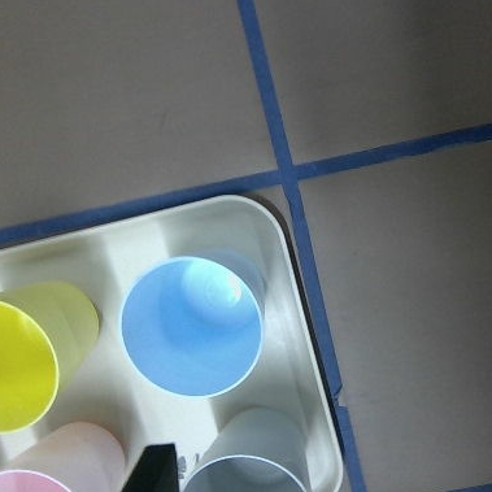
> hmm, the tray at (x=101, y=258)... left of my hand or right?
left
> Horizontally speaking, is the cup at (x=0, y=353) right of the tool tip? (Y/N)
N
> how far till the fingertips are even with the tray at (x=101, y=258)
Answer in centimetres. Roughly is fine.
approximately 24 centimetres
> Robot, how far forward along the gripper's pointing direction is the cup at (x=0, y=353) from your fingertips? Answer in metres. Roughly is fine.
approximately 0.20 metres
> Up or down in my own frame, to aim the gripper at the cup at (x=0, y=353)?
down
